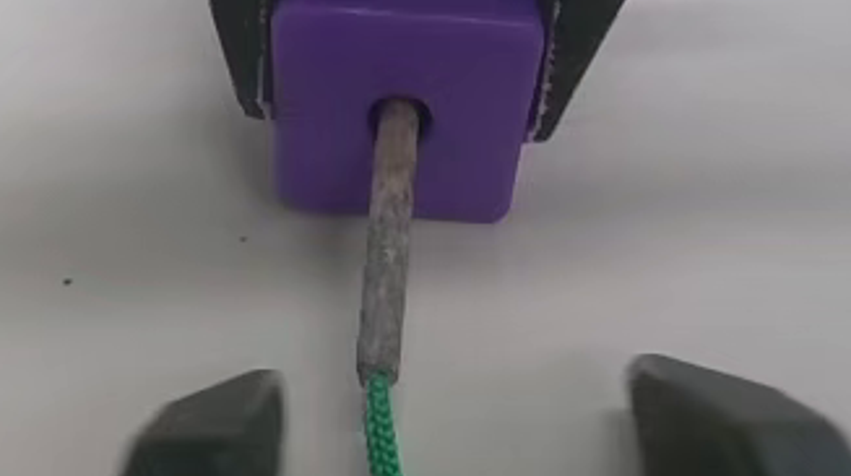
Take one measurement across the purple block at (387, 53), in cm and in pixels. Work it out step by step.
Actual span ≈ 2.8 cm
Edges: (272, 46), (540, 63)
Span in the image = √((540 - 272)² + (63 - 46)²) = 269 px
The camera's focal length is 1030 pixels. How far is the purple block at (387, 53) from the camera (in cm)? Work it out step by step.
Depth = focal length × actual span / span in the image = 1030 × 2.8 / 269 = 10.7 cm
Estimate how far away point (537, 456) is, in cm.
10.4
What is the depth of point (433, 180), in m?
0.122
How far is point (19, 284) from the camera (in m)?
0.123
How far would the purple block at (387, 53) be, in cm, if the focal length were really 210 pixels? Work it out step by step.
Depth = focal length × actual span / span in the image = 210 × 2.8 / 269 = 2.2 cm
